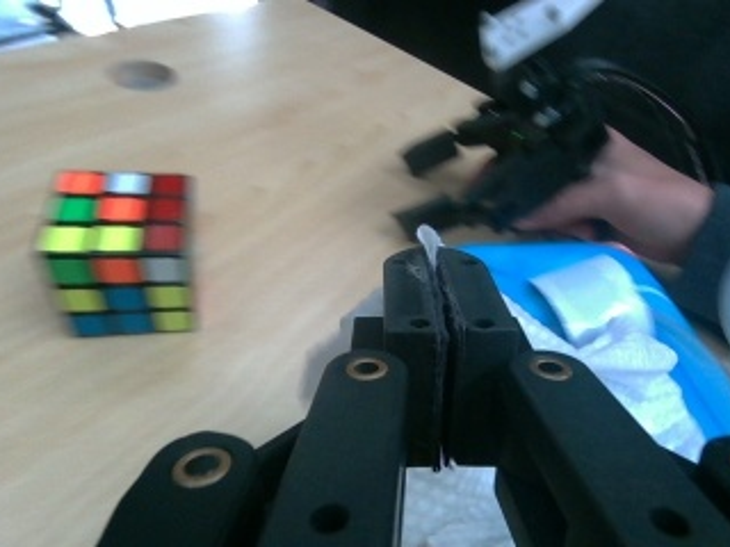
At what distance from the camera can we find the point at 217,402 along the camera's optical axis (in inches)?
9.01

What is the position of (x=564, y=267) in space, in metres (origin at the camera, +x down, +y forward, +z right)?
(-0.003, 0.219, 0.090)

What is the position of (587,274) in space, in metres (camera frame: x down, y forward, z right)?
(0.000, 0.214, 0.098)

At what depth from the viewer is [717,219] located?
27.7cm

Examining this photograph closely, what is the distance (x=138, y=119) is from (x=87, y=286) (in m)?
0.194

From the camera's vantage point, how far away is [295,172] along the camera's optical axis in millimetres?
352

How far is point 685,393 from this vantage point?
19.8cm

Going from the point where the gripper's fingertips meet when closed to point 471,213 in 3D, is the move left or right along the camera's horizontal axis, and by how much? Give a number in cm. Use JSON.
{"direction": "right", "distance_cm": 4.7}

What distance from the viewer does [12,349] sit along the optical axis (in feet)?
0.752

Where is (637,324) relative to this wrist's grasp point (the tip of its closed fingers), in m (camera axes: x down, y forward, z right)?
(0.015, 0.092, 0.101)

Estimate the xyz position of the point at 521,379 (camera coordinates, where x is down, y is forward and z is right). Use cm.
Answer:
(1.5, 6.9, 2.2)

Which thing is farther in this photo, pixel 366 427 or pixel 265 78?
pixel 265 78

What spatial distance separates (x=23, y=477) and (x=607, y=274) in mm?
253

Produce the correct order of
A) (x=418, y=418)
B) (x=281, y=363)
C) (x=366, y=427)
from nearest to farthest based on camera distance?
(x=366, y=427)
(x=418, y=418)
(x=281, y=363)

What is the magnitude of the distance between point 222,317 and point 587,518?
0.232 meters

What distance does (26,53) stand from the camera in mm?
395

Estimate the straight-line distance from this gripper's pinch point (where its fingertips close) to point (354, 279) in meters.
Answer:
0.183

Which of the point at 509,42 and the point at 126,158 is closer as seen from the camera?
the point at 509,42

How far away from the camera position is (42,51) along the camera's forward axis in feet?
1.315

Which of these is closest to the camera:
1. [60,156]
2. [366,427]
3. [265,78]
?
[366,427]

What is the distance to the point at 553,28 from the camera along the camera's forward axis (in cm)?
25.4

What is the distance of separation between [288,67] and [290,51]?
0.034m

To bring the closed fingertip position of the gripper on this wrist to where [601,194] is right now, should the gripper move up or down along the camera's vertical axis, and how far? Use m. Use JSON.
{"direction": "up", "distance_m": 0.053}

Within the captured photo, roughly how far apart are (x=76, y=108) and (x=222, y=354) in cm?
23.8

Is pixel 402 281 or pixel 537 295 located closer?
pixel 402 281

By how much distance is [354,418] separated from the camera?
6.2cm
